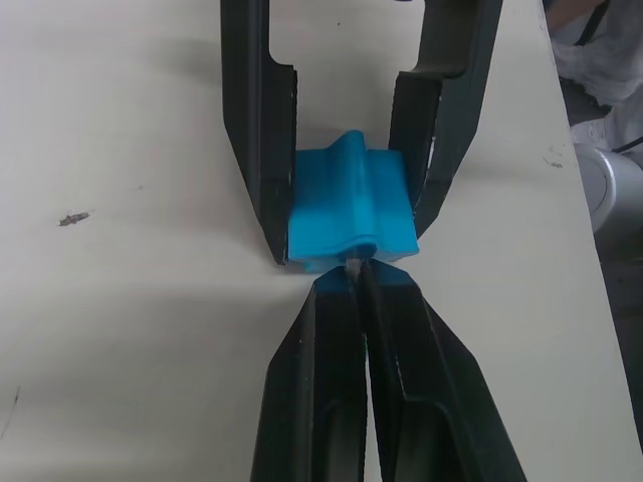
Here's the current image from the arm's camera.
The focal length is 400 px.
camera depth of the spot at (546,102) - 14.2 centimeters
camera depth of the spot at (454,364) - 6.4 centimeters
camera depth of the spot at (67,452) - 8.3 centimeters
camera depth of the spot at (254,40) - 7.7 centimeters
